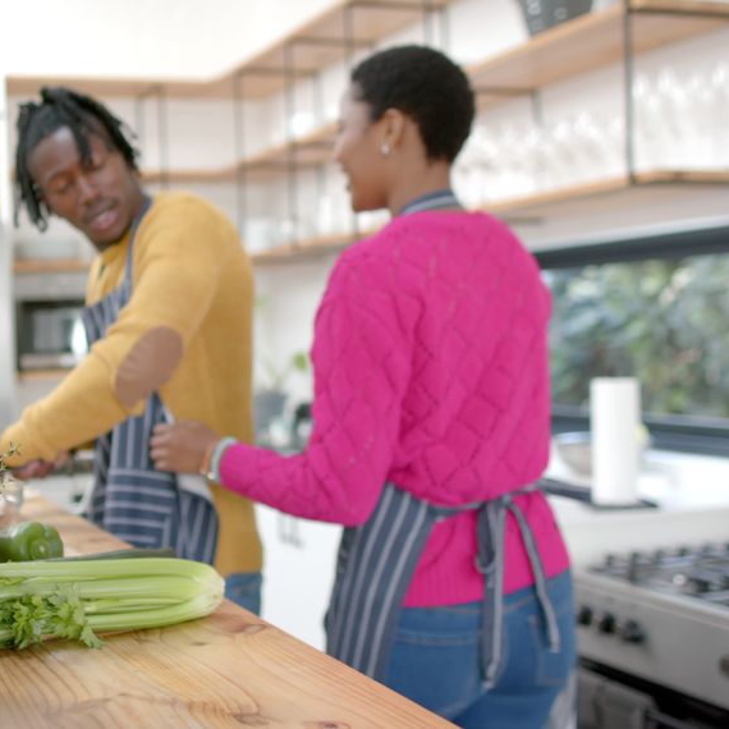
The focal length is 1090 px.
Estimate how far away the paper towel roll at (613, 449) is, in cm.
265.8
